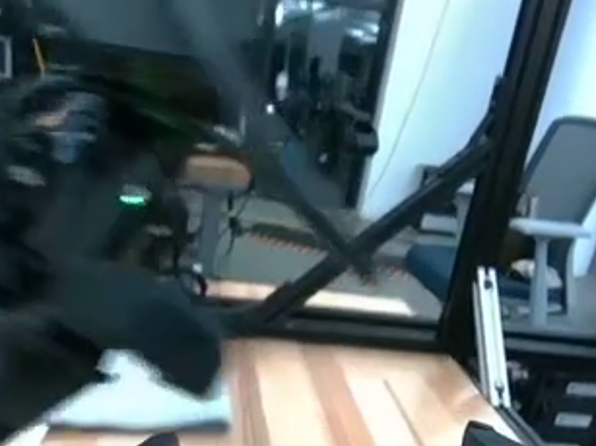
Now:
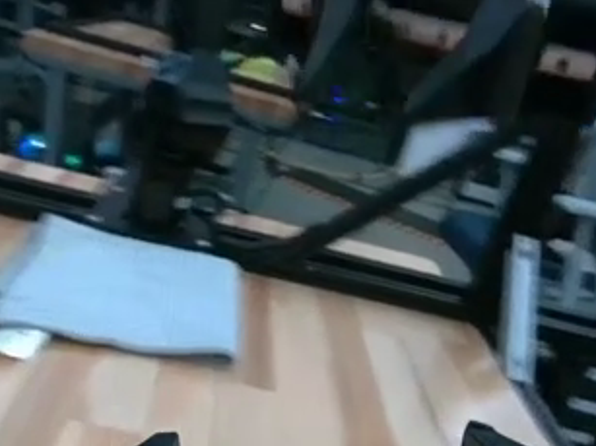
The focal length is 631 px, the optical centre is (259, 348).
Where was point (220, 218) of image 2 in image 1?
[197, 290]
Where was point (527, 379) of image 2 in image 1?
[508, 402]
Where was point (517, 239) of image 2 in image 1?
[481, 271]
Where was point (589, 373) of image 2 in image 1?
[566, 387]
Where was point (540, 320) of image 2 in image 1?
[513, 344]
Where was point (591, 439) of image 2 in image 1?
out of view
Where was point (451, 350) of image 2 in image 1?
[433, 384]
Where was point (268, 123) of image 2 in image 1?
[227, 186]
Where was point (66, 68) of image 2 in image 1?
hidden
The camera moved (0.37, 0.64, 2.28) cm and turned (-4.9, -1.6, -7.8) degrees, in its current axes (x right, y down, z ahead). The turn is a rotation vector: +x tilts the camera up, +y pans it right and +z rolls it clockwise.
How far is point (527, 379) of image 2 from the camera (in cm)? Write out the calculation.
In image 1: (508, 402)
Lens distortion: small
With the camera's turn undone = (508, 402) rotated by (4.9, 1.6, 7.8) degrees = (521, 383)
Shift in x = 521 - 527 = -6 px, too small to triangulate
Depth ≈ 60.3 cm
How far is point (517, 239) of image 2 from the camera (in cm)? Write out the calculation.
In image 1: (481, 271)
Lens distortion: small
With the camera's turn undone = (481, 271) rotated by (4.9, 1.6, 7.8) degrees = (516, 248)
Shift in y = 248 - 239 = 9 px, too small to triangulate
Depth ≈ 64.5 cm
